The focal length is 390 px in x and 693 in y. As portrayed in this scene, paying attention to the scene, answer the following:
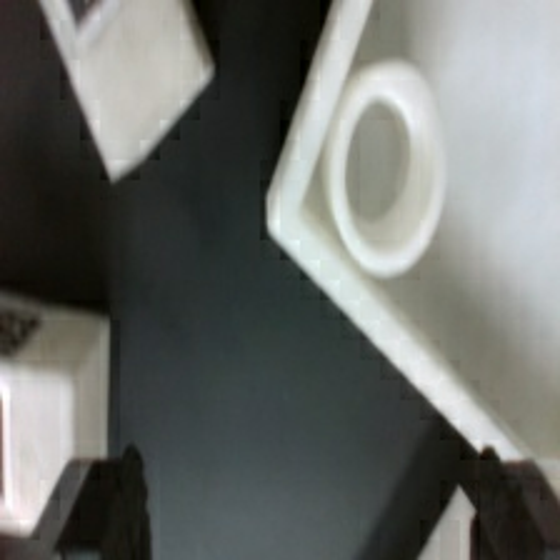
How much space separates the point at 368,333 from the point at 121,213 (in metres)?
0.09

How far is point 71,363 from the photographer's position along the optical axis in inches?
4.79

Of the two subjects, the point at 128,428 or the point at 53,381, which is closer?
the point at 53,381

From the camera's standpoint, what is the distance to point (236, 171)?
0.452ft

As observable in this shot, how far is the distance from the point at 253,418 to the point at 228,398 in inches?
0.42

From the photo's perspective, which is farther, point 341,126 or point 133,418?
point 133,418

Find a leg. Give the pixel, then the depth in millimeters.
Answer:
[36,401], 115 millimeters

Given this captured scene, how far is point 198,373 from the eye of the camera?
0.15 meters

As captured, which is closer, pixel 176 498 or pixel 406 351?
pixel 406 351

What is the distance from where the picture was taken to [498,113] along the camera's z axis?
0.451 ft

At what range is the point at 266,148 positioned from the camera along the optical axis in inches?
5.40

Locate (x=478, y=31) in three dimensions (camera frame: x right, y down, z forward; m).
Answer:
(0.065, -0.046, 0.133)

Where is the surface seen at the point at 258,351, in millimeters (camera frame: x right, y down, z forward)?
(-9, 16, 148)

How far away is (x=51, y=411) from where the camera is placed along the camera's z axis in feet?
0.38

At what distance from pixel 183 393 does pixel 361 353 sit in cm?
6.7

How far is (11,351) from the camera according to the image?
0.12m

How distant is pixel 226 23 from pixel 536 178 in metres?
0.11

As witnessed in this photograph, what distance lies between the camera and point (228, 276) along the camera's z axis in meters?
0.14
